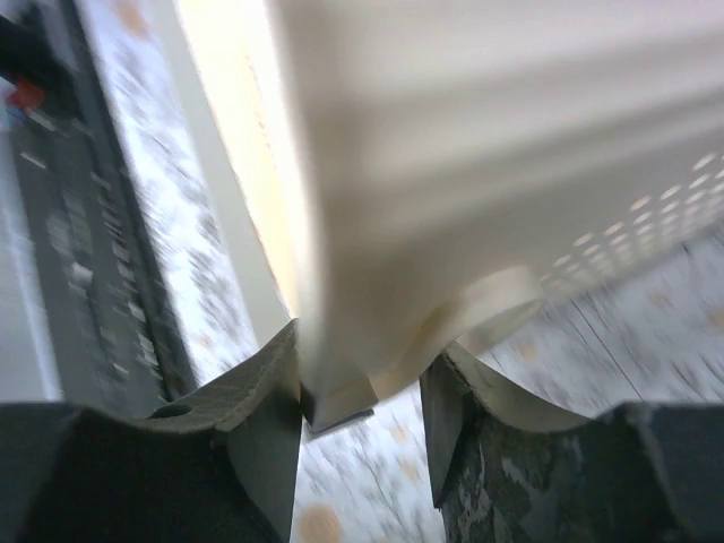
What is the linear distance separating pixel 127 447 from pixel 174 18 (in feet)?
1.93

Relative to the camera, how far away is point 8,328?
493mm

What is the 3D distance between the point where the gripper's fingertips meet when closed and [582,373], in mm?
241

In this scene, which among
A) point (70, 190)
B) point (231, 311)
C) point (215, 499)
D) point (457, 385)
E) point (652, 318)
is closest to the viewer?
point (215, 499)

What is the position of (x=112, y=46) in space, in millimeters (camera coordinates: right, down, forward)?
(-302, -274, 521)

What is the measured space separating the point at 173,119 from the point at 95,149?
0.362ft

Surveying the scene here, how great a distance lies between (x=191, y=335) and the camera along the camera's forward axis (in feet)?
1.39

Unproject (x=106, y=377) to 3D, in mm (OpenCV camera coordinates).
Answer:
(-261, 101, 442)

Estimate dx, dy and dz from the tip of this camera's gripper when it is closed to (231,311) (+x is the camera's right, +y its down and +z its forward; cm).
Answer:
(-12.6, 1.4, 26.6)

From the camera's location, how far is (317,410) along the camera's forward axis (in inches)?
4.73

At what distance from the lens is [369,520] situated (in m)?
0.35

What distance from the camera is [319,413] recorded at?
0.399 feet

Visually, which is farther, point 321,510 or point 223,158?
point 223,158

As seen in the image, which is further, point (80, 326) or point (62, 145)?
point (62, 145)

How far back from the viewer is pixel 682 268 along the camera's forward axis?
1.031ft

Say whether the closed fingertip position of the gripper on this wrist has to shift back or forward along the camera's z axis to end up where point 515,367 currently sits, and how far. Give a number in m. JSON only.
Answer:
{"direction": "forward", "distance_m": 0.187}

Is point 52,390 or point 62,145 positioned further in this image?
point 62,145

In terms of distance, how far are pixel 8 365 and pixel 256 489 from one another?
561 mm

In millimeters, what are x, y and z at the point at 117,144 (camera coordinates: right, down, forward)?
(-281, -149, 495)

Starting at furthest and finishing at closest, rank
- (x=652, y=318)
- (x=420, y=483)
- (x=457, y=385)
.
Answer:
(x=420, y=483) → (x=652, y=318) → (x=457, y=385)

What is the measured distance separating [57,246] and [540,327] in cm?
50.8

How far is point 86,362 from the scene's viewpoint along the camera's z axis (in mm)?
453

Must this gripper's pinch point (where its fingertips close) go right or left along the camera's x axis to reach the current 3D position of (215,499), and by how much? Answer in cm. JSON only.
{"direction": "left", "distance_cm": 2.0}

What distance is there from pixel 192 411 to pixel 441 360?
58 millimetres

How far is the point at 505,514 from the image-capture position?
0.06 metres

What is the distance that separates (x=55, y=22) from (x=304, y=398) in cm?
68.1

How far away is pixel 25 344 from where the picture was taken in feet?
1.58
